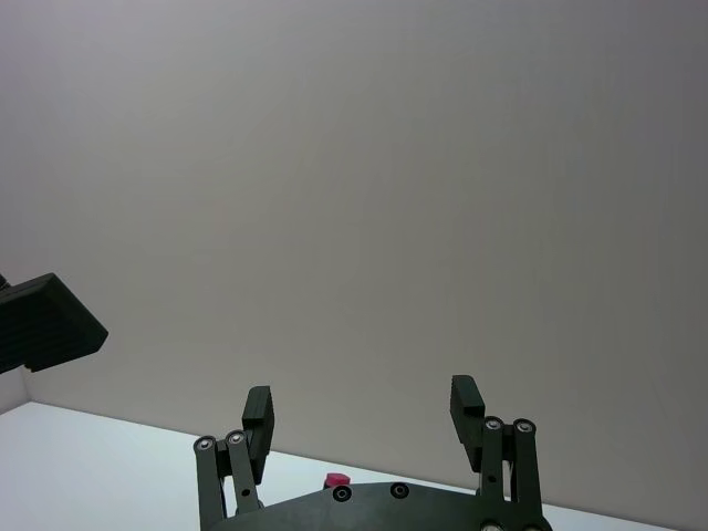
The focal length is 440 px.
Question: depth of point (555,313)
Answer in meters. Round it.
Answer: roughly 0.43 m

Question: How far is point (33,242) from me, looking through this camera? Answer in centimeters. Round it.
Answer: roughly 67 cm

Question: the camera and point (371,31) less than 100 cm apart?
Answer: yes

